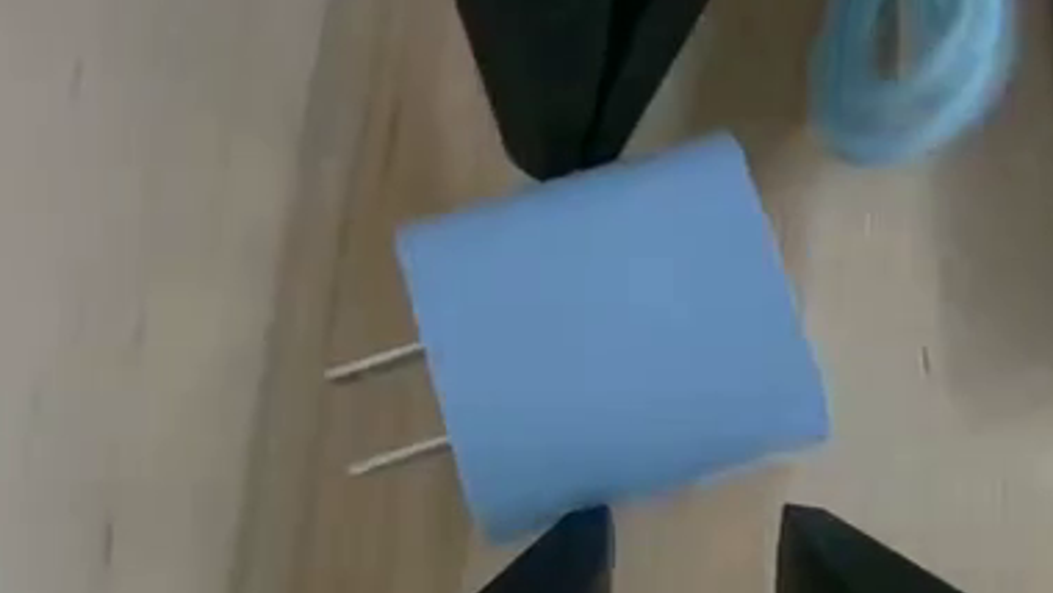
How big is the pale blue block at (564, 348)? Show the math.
Actual size: about 4.0 cm
Edges: (437, 387), (787, 283)
Size in the image = sqrt((787 - 437)^2 + (387 - 283)^2) = 365 px
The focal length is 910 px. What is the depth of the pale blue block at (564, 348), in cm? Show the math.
Depth = focal length * actual size / size in the image = 910 * 4.0 / 365 = 10.0 cm
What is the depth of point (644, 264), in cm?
9.9
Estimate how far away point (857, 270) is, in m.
0.125
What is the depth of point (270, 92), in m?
0.134
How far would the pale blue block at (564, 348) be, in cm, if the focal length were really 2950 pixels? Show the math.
Depth = focal length * actual size / size in the image = 2950 * 4.0 / 365 = 32.3 cm
